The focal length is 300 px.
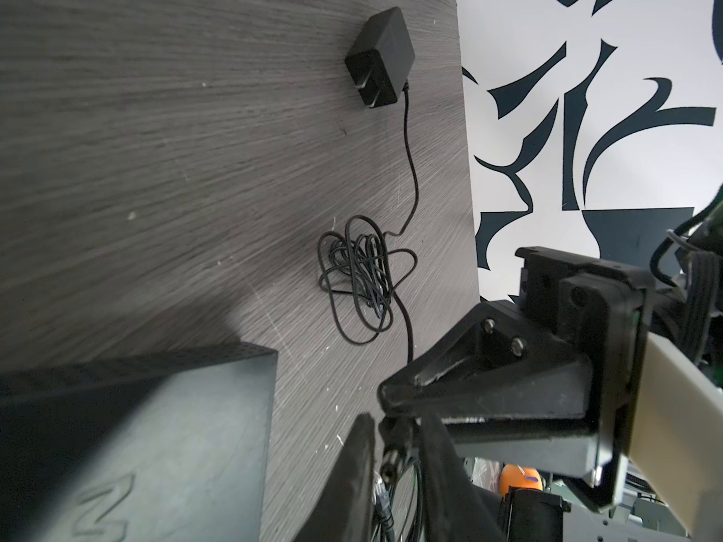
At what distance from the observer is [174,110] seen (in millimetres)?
117

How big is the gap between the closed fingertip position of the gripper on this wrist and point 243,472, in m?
0.063

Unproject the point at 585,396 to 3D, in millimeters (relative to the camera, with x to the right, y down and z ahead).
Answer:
(85, 45, 107)

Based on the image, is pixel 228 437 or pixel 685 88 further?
pixel 685 88

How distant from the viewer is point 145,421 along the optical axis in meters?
0.094

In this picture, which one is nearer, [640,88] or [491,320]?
[491,320]

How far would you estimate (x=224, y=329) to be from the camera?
13.9 centimetres

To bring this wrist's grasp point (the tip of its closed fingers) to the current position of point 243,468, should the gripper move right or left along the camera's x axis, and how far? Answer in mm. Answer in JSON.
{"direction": "left", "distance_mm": 53}

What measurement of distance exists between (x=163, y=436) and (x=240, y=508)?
46 mm

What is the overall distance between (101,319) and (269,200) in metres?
0.076

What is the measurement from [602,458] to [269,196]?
179mm

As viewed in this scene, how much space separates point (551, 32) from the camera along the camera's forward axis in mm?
371

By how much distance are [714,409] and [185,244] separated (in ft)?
0.592

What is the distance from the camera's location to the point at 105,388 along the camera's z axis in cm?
8.6

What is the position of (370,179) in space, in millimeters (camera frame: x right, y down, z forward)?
(8, -65, 225)

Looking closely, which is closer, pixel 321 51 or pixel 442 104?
pixel 321 51

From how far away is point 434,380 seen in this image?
0.449ft

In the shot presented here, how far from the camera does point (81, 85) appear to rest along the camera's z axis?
9.7 centimetres

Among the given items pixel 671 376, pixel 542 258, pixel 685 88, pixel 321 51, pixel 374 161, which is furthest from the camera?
pixel 685 88

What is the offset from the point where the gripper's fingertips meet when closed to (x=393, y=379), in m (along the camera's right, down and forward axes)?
(0.004, -0.004, 0.034)

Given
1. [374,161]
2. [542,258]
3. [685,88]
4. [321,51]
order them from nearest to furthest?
[542,258] → [321,51] → [374,161] → [685,88]

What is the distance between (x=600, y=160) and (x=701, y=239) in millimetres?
355

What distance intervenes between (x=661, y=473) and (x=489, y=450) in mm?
59

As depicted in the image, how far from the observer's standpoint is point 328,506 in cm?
6.7

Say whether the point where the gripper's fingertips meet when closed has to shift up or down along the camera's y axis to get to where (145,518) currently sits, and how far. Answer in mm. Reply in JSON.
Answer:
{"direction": "down", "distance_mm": 18}

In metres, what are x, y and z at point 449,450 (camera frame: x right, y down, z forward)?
(0.022, 0.041, 0.074)

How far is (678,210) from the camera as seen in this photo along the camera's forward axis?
0.378 m
